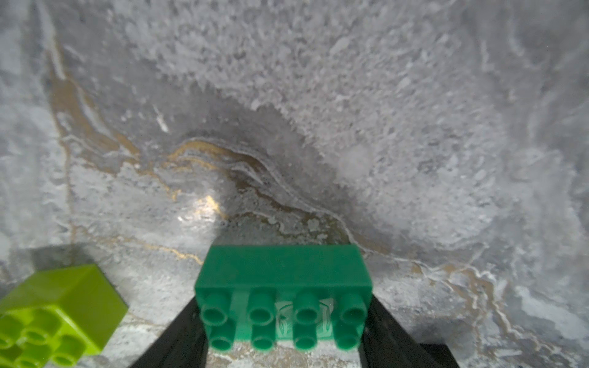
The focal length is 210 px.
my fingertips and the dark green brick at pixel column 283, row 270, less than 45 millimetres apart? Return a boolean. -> True
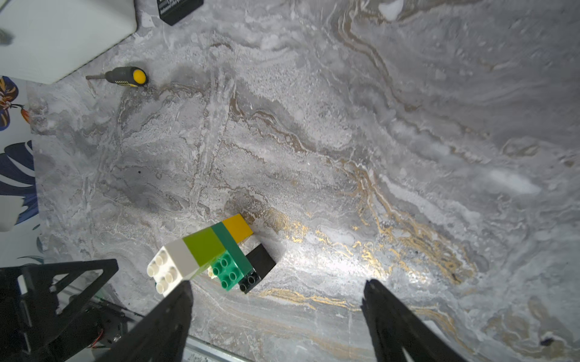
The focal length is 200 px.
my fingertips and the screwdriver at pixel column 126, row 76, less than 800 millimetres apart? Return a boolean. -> True
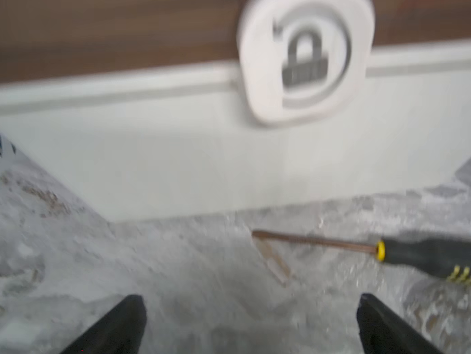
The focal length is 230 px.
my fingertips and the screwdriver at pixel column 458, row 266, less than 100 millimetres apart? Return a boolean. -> False
